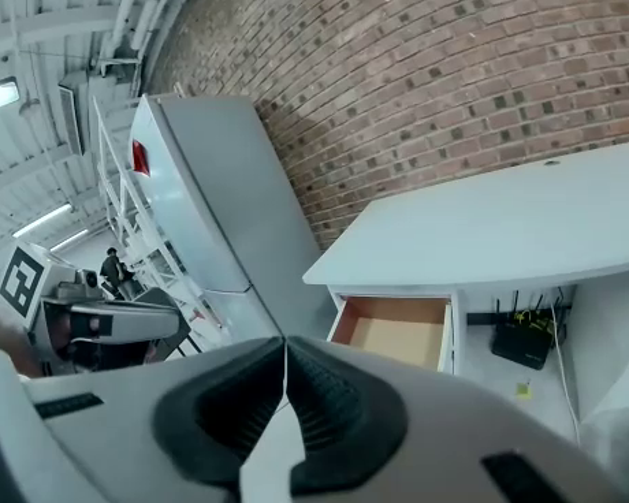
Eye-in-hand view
the spot at pixel (363, 88) camera distance - 27 in
the spot at pixel (405, 67) camera depth - 23 in
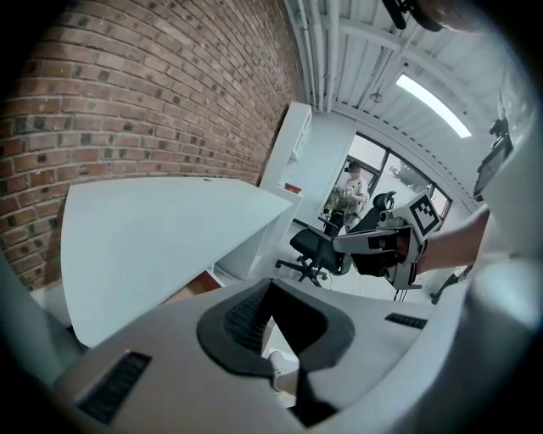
the spot at pixel (315, 113) camera distance - 93 in
the spot at pixel (279, 138) camera depth - 61 in
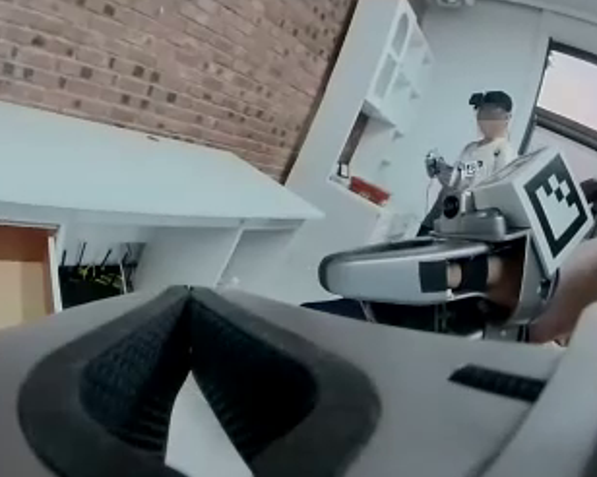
the spot at pixel (408, 99) camera distance - 86 in
the spot at pixel (413, 105) camera depth - 93 in
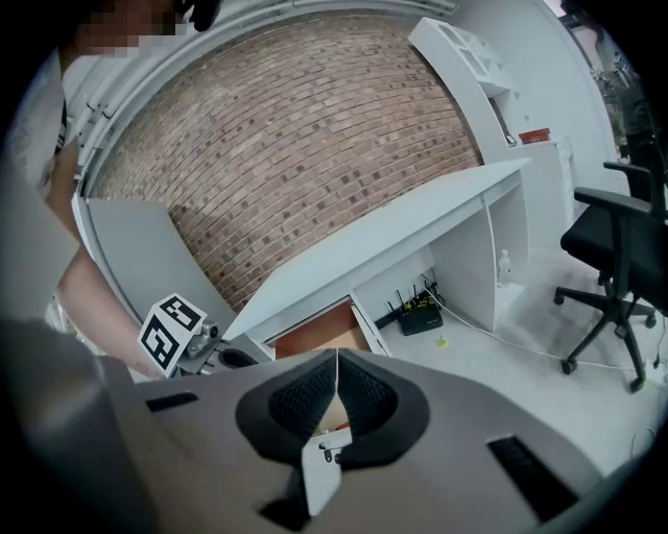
the spot at pixel (310, 169) camera distance - 31 in
the spot at pixel (310, 306) camera depth - 15 in
